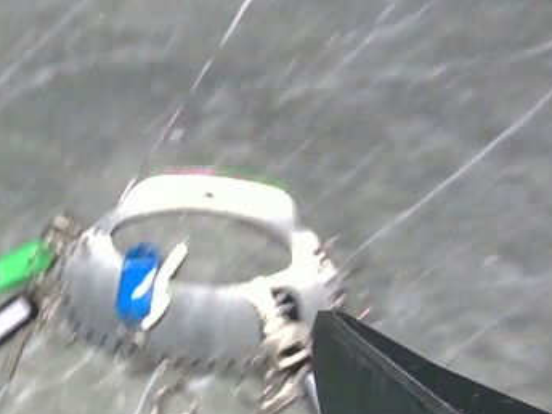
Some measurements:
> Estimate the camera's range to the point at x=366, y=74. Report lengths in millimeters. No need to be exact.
~467 mm
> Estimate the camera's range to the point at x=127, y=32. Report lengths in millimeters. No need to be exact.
~506 mm
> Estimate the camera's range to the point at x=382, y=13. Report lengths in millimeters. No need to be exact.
~488 mm
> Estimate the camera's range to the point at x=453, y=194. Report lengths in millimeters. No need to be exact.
~421 mm
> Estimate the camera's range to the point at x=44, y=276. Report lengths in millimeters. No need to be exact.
~418 mm
